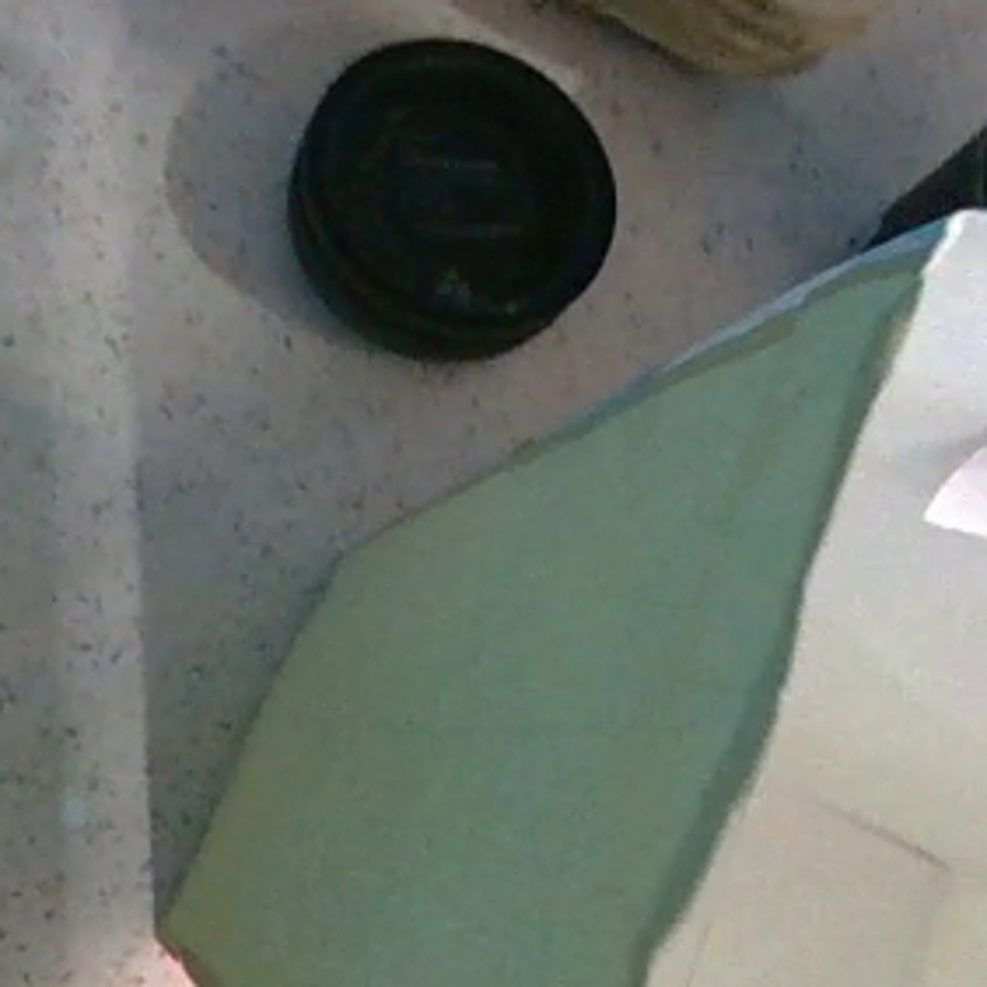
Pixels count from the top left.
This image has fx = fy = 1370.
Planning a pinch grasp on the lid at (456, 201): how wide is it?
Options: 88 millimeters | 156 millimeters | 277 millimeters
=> 88 millimeters
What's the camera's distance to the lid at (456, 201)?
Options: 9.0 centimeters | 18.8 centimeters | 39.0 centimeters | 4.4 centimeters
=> 39.0 centimeters
